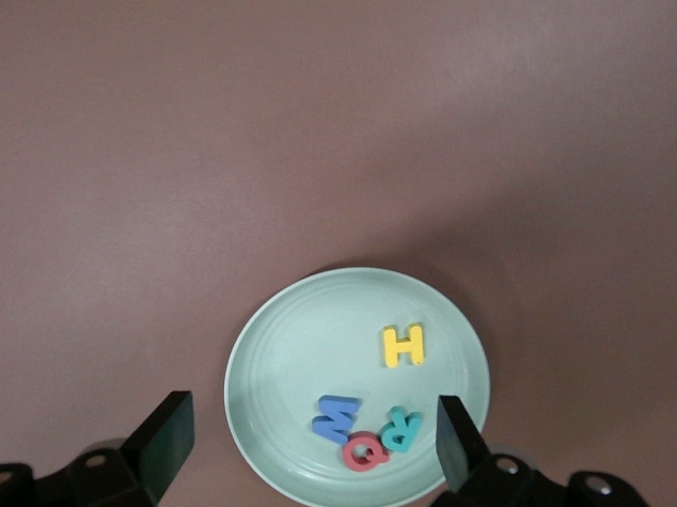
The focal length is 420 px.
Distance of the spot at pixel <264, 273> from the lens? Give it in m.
0.321 m.
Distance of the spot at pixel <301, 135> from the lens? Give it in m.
0.307 m.
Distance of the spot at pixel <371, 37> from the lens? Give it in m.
0.298 m.
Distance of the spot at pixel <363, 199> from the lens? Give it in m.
0.314 m.
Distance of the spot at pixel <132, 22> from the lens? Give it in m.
0.292 m.
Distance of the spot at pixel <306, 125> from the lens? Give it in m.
0.306 m.
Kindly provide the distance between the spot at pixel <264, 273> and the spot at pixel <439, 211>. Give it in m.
0.143 m.
